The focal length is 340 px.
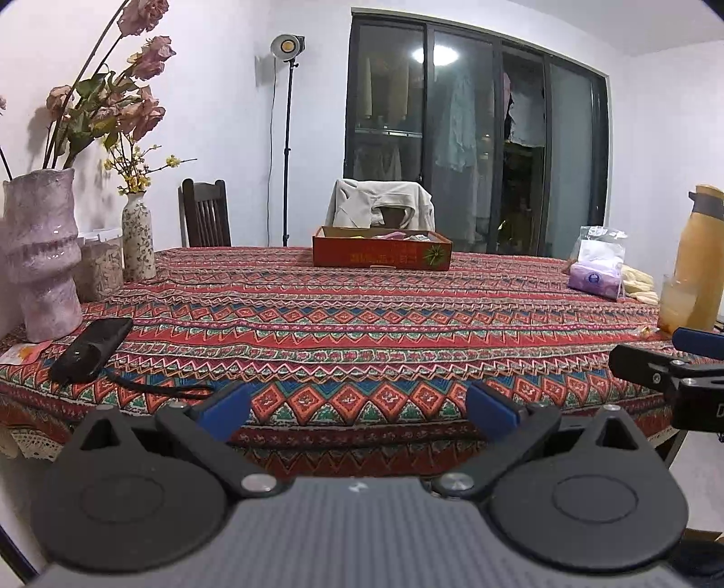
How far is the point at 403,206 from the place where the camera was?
1.61 meters

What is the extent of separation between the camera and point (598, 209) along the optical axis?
7.825ft

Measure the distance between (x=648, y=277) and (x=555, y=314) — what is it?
48.6 cm

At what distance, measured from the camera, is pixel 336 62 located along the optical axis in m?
1.89

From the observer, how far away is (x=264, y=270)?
28.42 inches

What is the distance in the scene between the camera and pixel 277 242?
7.017 ft

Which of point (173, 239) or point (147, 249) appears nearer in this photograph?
point (147, 249)

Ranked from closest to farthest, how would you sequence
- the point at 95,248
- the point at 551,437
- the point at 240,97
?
the point at 551,437
the point at 95,248
the point at 240,97

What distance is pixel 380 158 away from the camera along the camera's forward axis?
228.3 cm

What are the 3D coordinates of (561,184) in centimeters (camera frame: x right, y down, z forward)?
(169.1, -98.2, 234.7)

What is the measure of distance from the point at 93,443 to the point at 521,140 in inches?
119.35

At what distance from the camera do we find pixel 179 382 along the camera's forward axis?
0.30 meters

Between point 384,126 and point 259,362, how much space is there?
2304mm

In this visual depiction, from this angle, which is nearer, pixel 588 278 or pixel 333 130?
pixel 588 278

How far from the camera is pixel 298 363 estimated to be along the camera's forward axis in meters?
0.35

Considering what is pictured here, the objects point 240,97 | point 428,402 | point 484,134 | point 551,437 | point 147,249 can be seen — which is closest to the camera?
point 551,437

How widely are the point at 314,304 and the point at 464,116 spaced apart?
2.34m

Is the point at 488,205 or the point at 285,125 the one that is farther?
the point at 488,205

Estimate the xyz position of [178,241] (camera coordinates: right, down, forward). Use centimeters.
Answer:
(-62.4, -20.7, 103.4)

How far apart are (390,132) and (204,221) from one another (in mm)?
1603

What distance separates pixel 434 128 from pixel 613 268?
196.0 cm

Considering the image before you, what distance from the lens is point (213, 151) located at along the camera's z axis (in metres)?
1.25

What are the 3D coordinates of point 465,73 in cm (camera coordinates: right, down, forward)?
(81.7, -175.7, 206.9)
